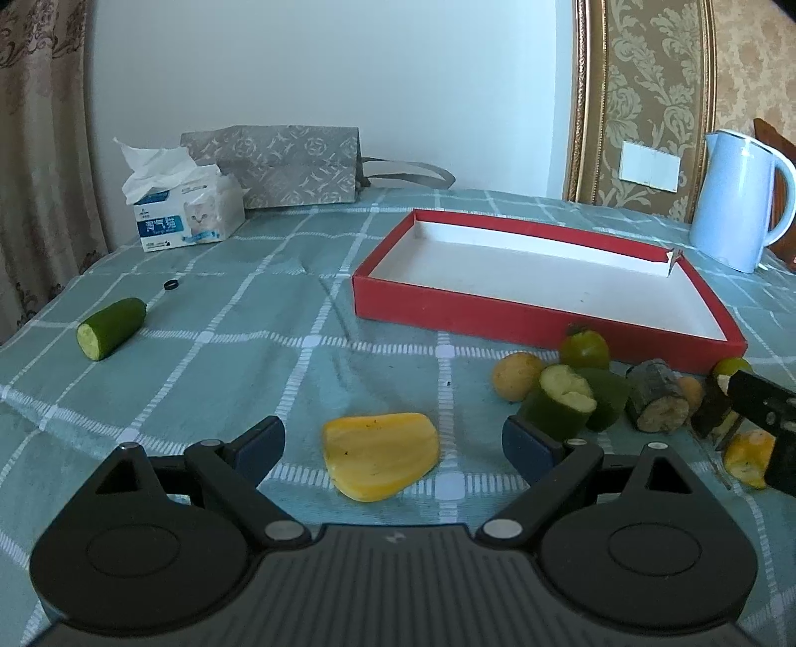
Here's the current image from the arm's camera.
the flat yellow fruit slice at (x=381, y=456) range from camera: 14.9 centimetres
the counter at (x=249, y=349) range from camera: 24.6 centimetres
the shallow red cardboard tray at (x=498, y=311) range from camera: 24.5 centimetres
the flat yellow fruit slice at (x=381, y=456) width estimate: 5.1 centimetres
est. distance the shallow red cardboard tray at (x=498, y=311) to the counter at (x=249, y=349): 17.3 centimetres
